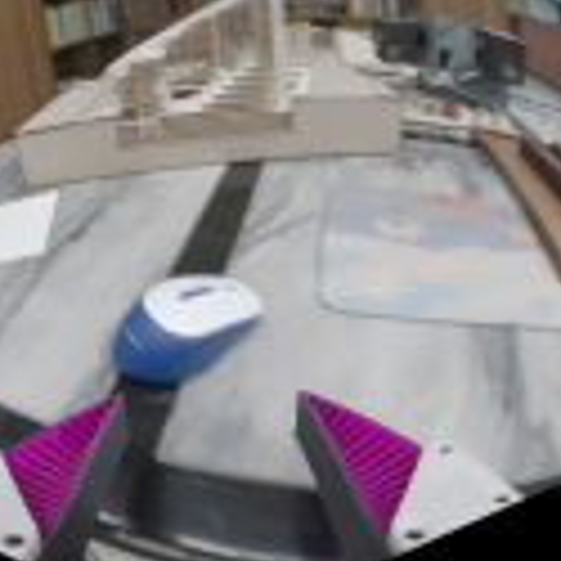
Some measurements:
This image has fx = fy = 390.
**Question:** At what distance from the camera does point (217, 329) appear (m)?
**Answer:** 0.242m.

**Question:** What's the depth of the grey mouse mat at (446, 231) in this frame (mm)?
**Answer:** 391mm.

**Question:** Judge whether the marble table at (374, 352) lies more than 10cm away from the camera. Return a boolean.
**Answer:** True

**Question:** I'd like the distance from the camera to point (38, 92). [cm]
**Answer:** 169.3cm.

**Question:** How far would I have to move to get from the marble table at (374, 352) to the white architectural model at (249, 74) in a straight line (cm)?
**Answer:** 37.7cm.

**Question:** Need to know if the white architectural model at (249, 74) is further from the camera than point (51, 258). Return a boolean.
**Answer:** True

